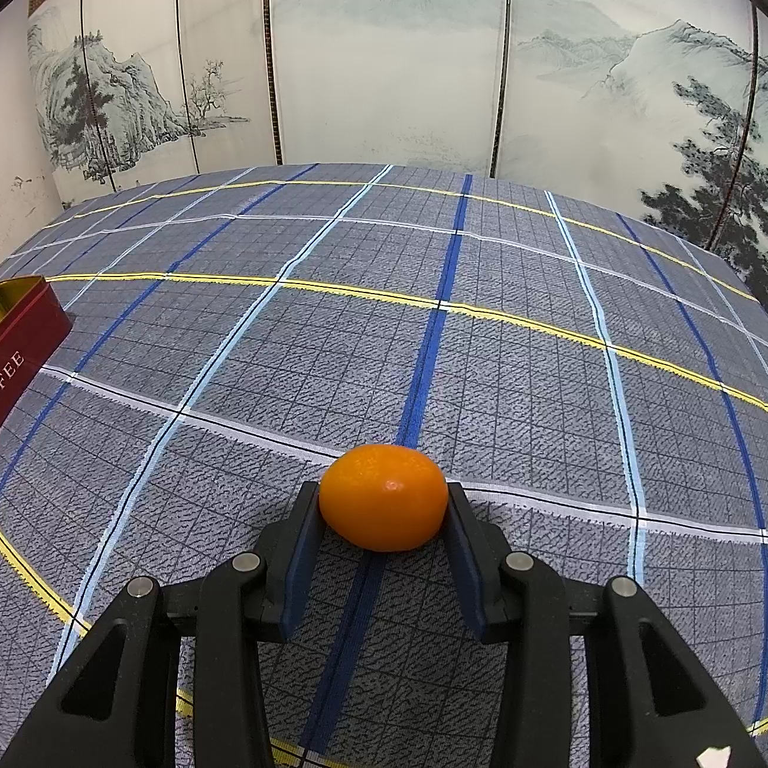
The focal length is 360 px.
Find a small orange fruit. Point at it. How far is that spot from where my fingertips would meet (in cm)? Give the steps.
Where the fingertips would meet: at (382, 502), depth: about 12.9 cm
Small orange fruit: at (383, 497), depth: about 9.6 cm
Ahead = object depth - fingertip depth = 9.6 - 12.9 = -3.3 cm
Right of the fingertips: about 0.0 cm
Down from the fingertips: about -1.1 cm
Distance = sqrt(ahead^2 + right^2 + down^2) = sqrt((-3.3)^2 + 0.0^2 + (-1.1)^2) = 3.5 cm
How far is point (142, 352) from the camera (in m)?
0.181
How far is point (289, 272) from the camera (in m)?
0.226
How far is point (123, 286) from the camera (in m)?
0.234
